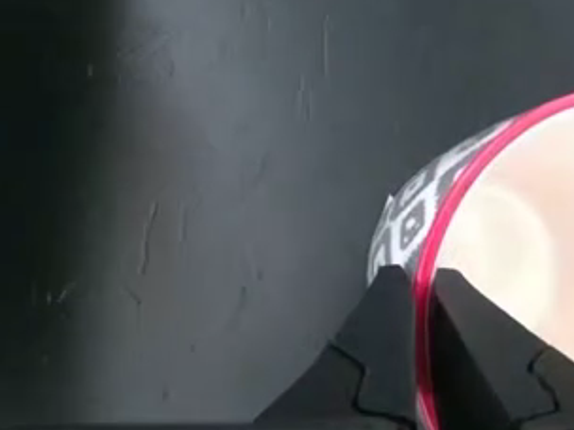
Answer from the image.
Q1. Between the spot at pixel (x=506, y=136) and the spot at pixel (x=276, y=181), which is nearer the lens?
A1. spot at pixel (x=506, y=136)

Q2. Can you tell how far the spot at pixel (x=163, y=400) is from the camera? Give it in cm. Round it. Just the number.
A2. 25

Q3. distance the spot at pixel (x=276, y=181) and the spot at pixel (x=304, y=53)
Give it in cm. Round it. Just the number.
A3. 6

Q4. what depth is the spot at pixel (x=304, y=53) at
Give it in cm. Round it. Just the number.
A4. 28

